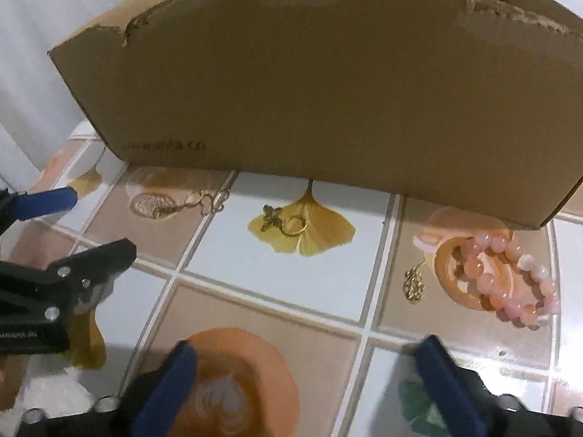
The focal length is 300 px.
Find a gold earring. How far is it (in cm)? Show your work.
Location: (284, 224)
Endpoints: (263, 217), (307, 227)
Size in pixels = √((307 - 263)² + (227 - 217)²) = 45 px
True size ≈ 2.4 cm
Distance = focal length × true size / size in pixels = 300 × 2.4 / 45 = 16.0 cm
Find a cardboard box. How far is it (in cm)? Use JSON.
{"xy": [333, 78], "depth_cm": 9.9}
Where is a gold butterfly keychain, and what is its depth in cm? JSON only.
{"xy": [190, 201], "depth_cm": 16.6}
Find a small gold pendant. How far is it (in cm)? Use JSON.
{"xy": [414, 284], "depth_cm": 12.9}
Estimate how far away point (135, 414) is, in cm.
6.4
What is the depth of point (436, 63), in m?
0.080
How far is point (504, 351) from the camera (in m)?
0.109
